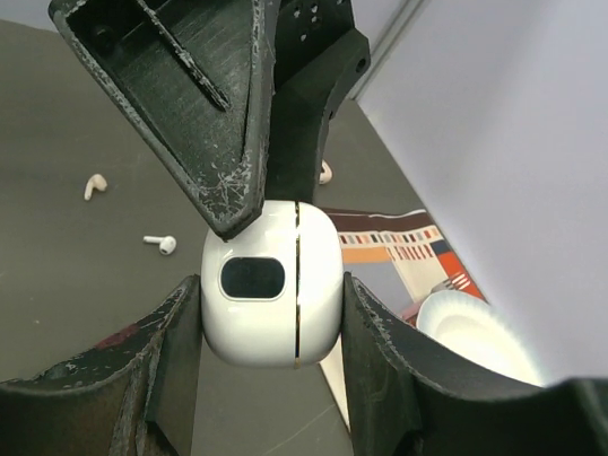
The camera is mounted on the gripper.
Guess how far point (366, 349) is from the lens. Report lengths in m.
~0.102 m
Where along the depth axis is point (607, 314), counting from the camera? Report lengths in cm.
~58.9 cm
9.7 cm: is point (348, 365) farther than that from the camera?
yep
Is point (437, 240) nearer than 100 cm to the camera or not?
yep
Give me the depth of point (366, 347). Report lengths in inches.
~4.0 in
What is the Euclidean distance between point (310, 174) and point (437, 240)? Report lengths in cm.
~54.1 cm
